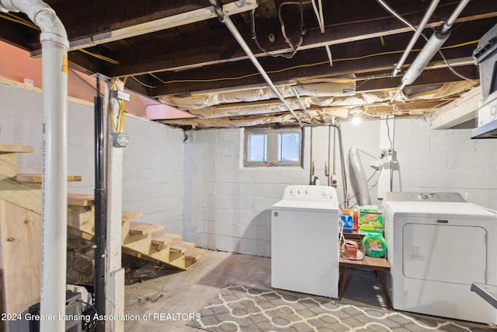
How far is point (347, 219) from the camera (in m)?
2.787
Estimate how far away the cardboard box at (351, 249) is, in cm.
247.3
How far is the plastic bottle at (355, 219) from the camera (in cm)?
281.6
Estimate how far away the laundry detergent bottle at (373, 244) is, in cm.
251.4
